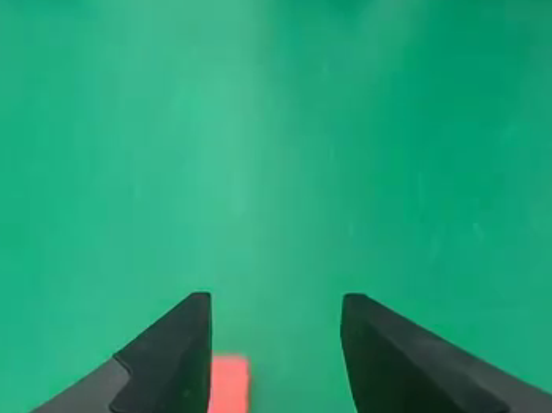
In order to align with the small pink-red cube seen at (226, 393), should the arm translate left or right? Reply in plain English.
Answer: To bring the tool in line with the small pink-red cube seen at (226, 393), nudge it left.
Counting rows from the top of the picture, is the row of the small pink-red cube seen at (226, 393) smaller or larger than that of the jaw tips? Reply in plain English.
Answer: The row number is larger for the small pink-red cube seen at (226, 393).
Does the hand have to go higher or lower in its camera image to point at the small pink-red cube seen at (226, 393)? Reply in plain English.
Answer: Seen from the hand camera, aiming at the small pink-red cube seen at (226, 393) calls for a shift down.
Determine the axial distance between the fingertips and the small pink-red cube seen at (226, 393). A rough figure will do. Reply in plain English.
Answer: Only counting the approach direction, the small pink-red cube seen at (226, 393) is forward of the fingertip plane by 12 centimeters.
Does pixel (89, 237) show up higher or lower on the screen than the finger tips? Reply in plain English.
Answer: Pixel (89, 237) is higher in the frame.
